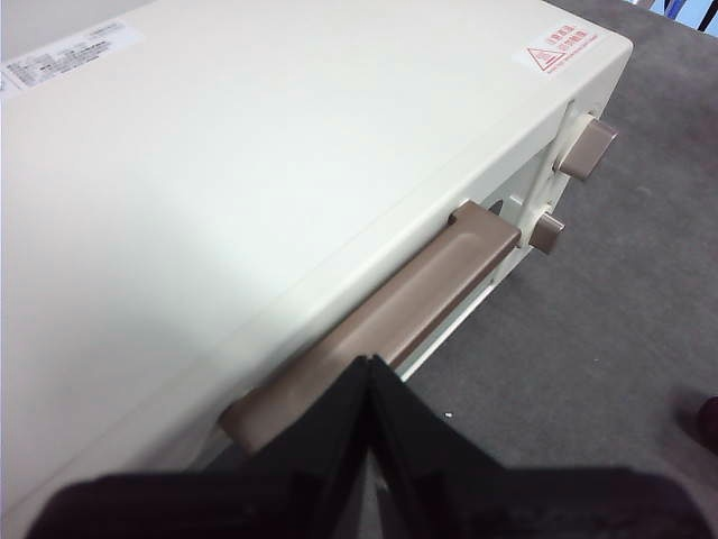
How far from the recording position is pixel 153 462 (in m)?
0.150

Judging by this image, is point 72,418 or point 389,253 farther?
point 389,253

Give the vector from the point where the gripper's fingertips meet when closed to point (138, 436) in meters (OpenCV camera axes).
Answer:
(-0.067, 0.018, 0.024)

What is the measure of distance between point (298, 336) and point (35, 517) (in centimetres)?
8.6

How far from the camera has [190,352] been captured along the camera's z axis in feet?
0.533

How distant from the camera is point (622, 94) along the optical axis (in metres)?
0.593

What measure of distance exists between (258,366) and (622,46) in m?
0.249

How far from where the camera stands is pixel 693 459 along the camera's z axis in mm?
350

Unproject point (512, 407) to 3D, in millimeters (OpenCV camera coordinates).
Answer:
(104, 99, 370)

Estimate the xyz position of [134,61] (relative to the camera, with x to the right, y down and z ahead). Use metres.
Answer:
(-0.115, -0.103, 0.253)

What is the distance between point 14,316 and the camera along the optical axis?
0.551ft

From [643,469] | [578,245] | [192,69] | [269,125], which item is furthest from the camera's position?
[578,245]

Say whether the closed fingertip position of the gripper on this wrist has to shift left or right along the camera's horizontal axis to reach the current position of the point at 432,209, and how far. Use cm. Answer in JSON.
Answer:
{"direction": "right", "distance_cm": 2.5}

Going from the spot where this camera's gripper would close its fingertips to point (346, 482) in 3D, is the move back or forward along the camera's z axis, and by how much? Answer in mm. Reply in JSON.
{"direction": "back", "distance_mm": 31}

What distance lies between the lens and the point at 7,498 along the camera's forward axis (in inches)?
5.35

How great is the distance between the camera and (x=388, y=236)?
192 mm

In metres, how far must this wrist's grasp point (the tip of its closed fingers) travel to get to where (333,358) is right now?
0.053

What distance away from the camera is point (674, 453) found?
13.88 inches

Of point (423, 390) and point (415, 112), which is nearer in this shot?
point (415, 112)

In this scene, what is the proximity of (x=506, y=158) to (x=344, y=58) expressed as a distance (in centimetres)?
9.8

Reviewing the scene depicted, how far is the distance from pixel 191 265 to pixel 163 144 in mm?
68

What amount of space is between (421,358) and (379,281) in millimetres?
167

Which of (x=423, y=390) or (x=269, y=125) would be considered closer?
(x=269, y=125)

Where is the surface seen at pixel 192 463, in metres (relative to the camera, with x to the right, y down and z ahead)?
(-0.058, 0.064, 0.169)

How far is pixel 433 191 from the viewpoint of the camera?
20.7 centimetres

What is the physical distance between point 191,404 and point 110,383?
0.026m

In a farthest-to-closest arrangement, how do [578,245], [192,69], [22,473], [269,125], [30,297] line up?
[578,245] → [192,69] → [269,125] → [30,297] → [22,473]
